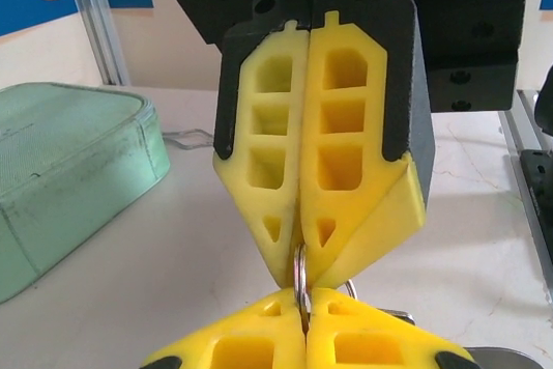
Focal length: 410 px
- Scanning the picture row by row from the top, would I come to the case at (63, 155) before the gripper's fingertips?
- Yes.
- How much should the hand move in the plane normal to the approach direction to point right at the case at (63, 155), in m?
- Shift 0.221 meters to the left and 0.084 meters down.
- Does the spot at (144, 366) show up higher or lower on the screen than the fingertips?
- In the image, the spot at (144, 366) appears lower than the fingertips.
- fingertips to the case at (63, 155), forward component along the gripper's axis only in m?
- Roughly 0.263 meters.
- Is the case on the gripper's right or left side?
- Going by the photo, left.
